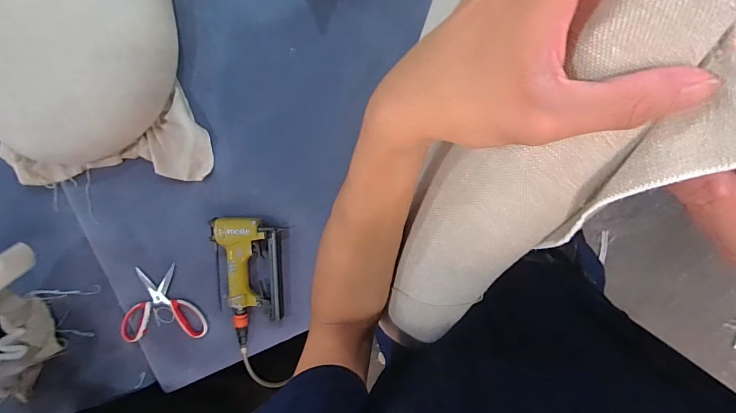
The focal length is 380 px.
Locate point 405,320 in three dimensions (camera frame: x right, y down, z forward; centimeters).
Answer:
(3.3, 9.8, 32.8)

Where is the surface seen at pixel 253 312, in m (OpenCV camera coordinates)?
(-0.224, 0.208, 0.746)

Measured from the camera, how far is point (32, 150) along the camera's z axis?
760mm

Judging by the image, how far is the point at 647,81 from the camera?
0.463ft

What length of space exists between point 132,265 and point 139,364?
0.225m

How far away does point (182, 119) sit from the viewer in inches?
28.11

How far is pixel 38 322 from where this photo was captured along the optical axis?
827 millimetres

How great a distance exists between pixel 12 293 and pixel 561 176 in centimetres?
98.4

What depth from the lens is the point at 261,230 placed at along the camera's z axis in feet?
2.302

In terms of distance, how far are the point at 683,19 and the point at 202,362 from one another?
88.5 cm

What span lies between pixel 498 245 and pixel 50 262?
3.203 ft

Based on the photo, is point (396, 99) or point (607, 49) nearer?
point (607, 49)

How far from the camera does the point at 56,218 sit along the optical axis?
2.681ft

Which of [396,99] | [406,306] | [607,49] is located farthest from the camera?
[406,306]

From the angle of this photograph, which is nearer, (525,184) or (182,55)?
(525,184)

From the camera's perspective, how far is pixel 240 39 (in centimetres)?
71.0

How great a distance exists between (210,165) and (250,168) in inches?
3.40

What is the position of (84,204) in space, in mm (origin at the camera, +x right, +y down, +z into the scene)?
(-597, -3, 800)

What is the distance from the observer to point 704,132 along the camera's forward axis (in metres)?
0.153

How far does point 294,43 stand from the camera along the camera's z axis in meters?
0.701

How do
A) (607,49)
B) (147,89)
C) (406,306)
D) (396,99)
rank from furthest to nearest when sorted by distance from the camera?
(147,89) > (406,306) > (396,99) > (607,49)

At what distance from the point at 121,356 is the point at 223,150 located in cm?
51.2
